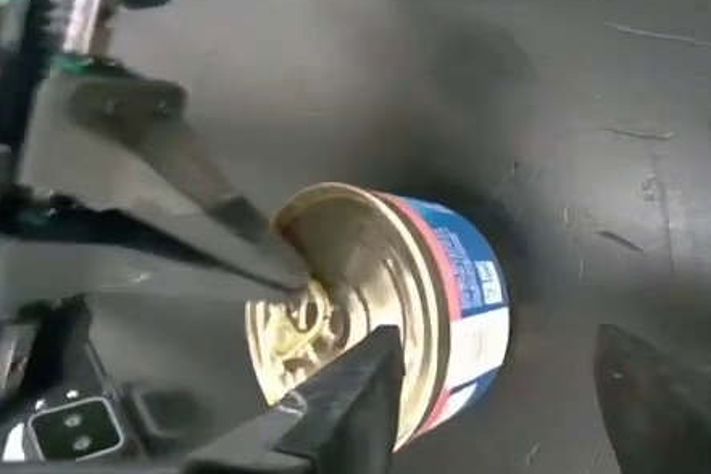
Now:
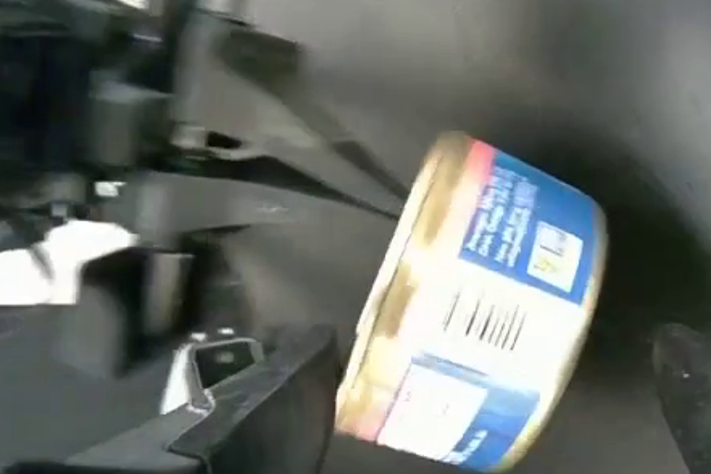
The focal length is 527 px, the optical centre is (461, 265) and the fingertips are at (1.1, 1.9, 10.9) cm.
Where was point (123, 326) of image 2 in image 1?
out of view
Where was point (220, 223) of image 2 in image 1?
[72, 291]
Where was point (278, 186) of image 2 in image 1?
[149, 252]
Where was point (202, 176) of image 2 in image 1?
[56, 240]
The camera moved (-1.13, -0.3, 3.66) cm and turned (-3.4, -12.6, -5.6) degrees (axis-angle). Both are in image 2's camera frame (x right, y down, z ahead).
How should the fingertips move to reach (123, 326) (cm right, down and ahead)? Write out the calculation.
In image 1: out of view, so can't triangulate
Depth: about 17.5 cm
Right of the camera: about -11.4 cm
Down from the camera: about 2.1 cm
Offset = (right, down, depth) - fingertips = (-11.4, 2.1, 17.5) - (1.1, 1.9, 10.9) = (-12.5, 0.2, 6.6) cm
Between the fingers? no
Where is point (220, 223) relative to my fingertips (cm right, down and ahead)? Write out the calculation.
In image 1: (72, 291)
Lens distortion: small, but there's too little parallax to triangulate reliably
Depth: about 17.1 cm
Right of the camera = (x - centre x) * depth / focal length = (220 - 461) * 17.1 / 527 = -7.8 cm
Down from the camera = (y - centre y) * depth / focal length = (223 - 265) * 17.1 / 527 = -1.4 cm
Offset = (right, down, depth) - fingertips = (-7.8, -1.4, 17.1) - (1.1, 1.9, 10.9) = (-8.9, -3.3, 6.2) cm
Between the fingers? no
